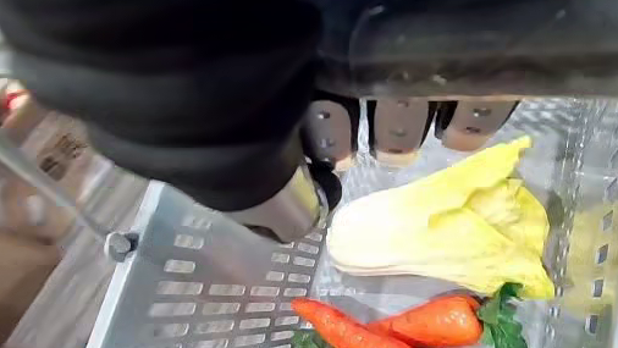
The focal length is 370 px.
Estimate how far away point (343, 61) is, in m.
0.07
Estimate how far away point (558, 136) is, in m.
0.35
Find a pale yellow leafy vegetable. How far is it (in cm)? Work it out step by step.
Position in the image: (486, 233)
Opposite edges: (334, 259), (545, 215)
Size in pixels = √((545 - 334)² + (259 - 215)²) = 216 px
Actual size ≈ 19.0 cm
Depth = focal length × actual size / size in pixels = 370 × 19.0 / 216 = 32.5 cm
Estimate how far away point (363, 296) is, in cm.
37.4
